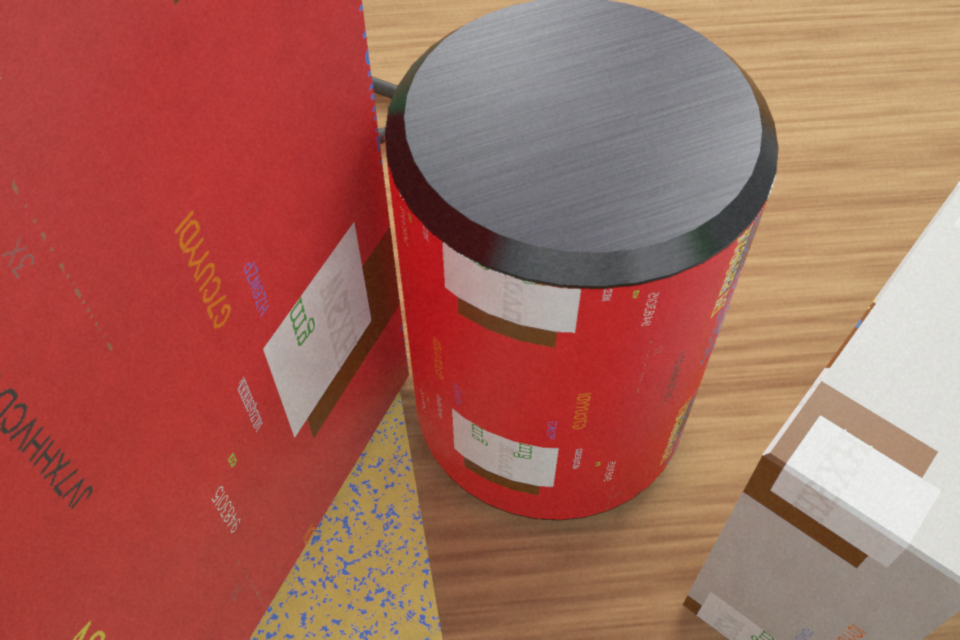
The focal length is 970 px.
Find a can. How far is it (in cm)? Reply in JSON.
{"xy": [570, 243], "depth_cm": 16.4}
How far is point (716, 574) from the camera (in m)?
0.215
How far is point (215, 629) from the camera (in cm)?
21.2
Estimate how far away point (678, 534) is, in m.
0.250
